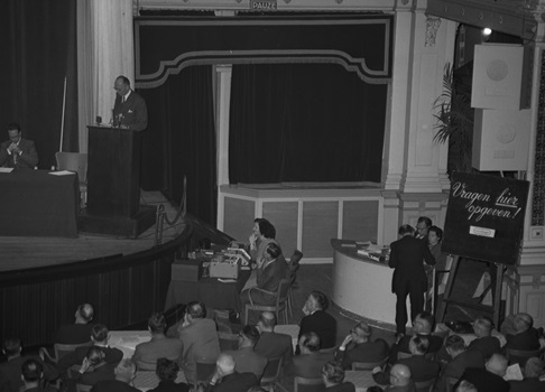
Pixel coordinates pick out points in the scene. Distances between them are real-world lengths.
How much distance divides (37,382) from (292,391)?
80.9 inches

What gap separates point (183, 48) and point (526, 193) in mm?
4924

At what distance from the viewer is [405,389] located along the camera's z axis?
27.9ft

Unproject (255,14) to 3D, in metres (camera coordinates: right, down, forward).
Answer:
(-0.24, -2.48, 15.24)

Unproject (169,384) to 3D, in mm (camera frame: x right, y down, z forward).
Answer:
(-751, 1383, 8196)

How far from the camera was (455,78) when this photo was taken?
17.1 m

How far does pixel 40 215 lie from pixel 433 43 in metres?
6.12

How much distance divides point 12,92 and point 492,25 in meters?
6.41

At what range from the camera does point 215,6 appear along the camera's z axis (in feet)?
48.4

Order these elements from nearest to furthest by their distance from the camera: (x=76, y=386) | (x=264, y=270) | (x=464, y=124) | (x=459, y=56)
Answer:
(x=76, y=386), (x=264, y=270), (x=464, y=124), (x=459, y=56)

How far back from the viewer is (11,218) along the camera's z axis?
39.8ft

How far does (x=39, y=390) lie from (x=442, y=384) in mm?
3292

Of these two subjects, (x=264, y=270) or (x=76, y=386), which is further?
(x=264, y=270)

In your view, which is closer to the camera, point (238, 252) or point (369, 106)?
point (238, 252)

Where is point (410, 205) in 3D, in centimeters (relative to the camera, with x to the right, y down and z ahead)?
(193, 13, 1568)

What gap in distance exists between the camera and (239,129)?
16.6 m

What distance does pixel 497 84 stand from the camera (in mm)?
12315

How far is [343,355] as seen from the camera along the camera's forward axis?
9.69 meters

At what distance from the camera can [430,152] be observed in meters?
15.6

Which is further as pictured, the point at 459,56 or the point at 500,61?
the point at 459,56

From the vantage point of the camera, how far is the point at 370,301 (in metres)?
13.3

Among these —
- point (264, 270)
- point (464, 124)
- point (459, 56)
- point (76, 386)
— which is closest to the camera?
point (76, 386)

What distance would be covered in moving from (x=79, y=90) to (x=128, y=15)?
51.6 inches
